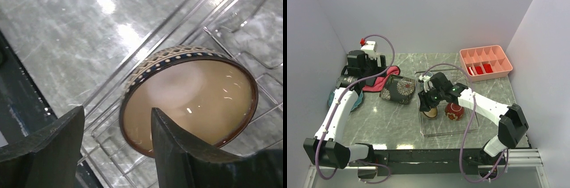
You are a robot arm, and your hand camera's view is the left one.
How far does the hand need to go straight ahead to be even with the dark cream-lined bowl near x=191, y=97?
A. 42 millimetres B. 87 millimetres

A

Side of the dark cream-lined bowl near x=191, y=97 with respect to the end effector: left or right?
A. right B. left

A

